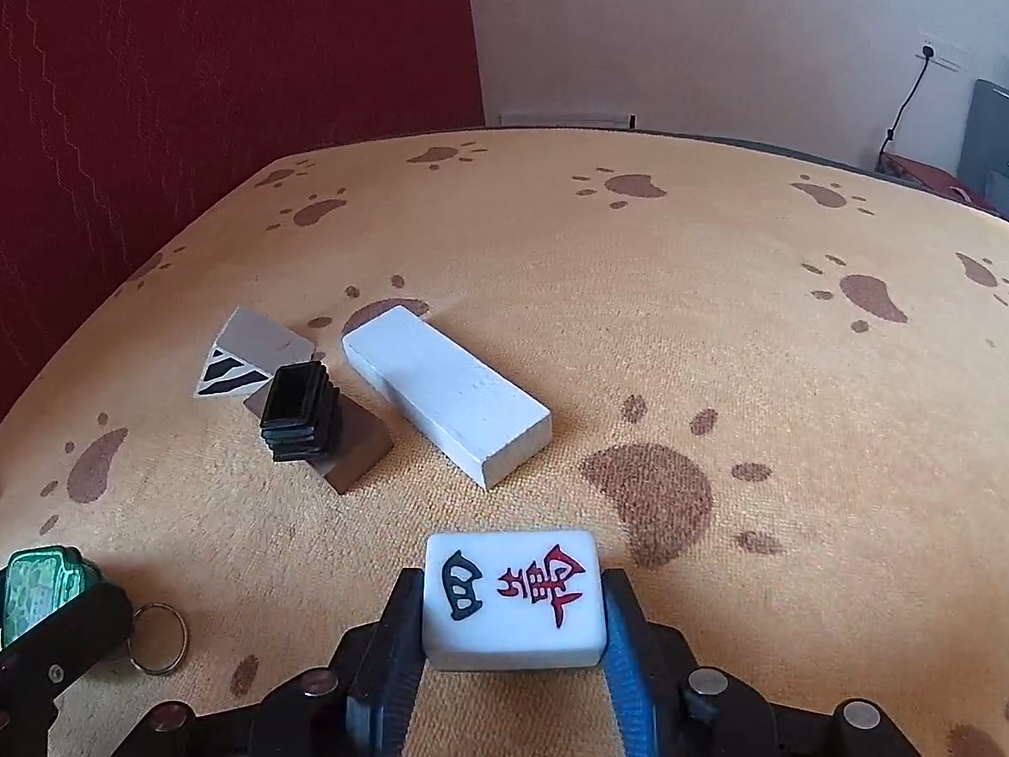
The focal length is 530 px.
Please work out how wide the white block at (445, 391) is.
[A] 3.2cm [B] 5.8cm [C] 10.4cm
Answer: [A]
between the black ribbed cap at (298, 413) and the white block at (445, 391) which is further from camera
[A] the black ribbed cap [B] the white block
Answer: [B]
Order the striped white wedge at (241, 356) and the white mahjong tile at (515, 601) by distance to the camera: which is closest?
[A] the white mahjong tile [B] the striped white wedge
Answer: [A]
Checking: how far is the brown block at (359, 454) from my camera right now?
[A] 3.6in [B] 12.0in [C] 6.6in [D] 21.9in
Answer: [C]
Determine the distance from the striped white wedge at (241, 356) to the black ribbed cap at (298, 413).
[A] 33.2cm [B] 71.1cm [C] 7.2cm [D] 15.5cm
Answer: [C]
